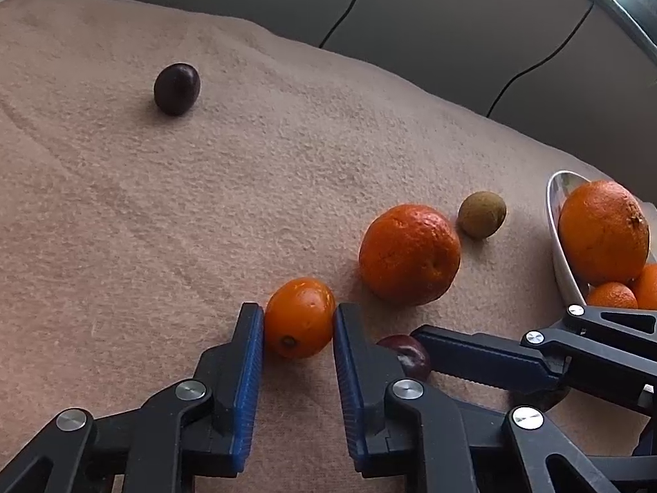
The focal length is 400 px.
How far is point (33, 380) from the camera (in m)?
0.088
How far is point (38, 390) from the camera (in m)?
0.087
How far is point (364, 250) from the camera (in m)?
0.149
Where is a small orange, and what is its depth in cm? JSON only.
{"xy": [300, 309], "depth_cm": 11.6}
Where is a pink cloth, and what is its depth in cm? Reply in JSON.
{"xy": [22, 245], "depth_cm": 11.2}
